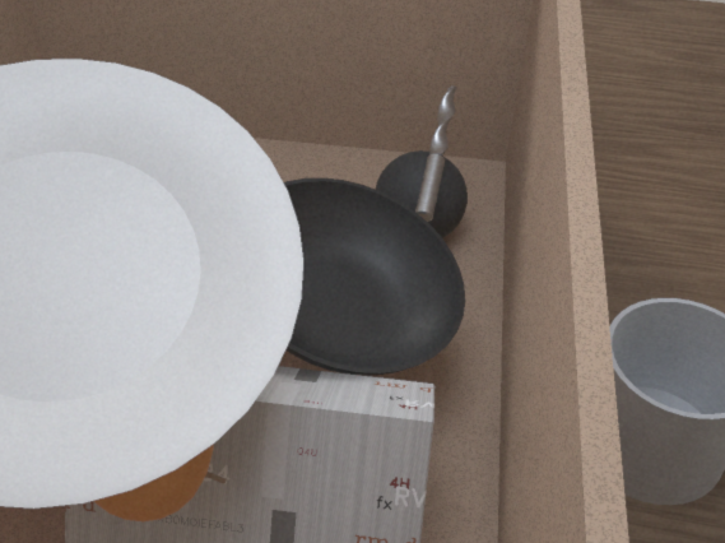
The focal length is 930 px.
Comparing the box at (298, 488) and the mug at (692, 379), the more distant object is the mug.
Comparing the spot at pixel (475, 441) and the spot at pixel (398, 391), the more distant object is the spot at pixel (475, 441).
Comparing the spot at pixel (343, 360) and the spot at pixel (54, 295), the more distant object is the spot at pixel (343, 360).
